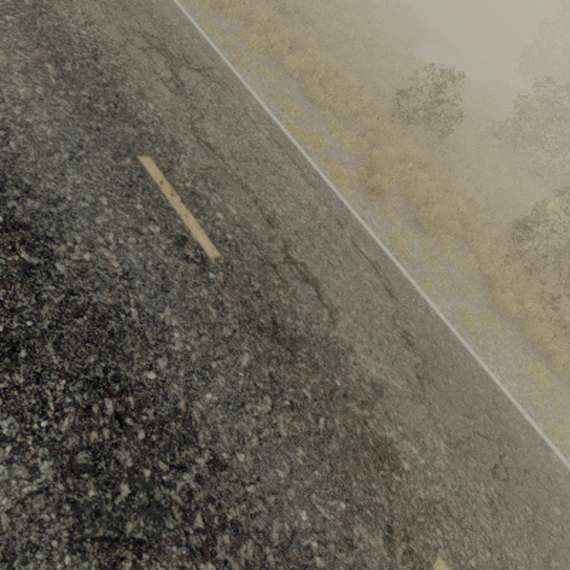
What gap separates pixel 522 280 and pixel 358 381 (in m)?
6.74

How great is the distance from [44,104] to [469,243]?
939cm

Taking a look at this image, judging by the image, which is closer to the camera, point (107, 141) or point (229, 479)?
point (229, 479)

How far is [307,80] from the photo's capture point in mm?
11629

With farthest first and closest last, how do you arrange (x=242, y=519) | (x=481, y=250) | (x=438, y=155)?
(x=438, y=155) → (x=481, y=250) → (x=242, y=519)

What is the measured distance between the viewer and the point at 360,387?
5613 mm

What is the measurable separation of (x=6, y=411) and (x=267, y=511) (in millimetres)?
2284

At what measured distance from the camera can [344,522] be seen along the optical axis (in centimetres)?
444

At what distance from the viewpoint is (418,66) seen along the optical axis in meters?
18.8

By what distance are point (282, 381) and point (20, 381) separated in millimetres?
2442

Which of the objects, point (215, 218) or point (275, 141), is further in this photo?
point (275, 141)

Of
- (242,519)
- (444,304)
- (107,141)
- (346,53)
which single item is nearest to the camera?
(242,519)

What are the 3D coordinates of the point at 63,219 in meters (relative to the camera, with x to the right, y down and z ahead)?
(-2.31, -0.70, 4.89)

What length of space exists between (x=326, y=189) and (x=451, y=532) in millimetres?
5685

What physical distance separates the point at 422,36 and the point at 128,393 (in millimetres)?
29742

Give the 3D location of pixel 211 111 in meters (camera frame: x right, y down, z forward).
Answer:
(-1.24, -3.00, 7.76)

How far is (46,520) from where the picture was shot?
3.39 m

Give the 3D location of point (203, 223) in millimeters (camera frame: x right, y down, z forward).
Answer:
(-1027, -808, 5925)

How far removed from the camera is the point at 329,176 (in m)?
9.00

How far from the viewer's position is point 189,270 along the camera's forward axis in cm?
533

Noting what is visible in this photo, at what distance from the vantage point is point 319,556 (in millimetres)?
4131

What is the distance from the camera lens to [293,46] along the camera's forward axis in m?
13.1

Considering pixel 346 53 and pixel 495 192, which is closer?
pixel 495 192
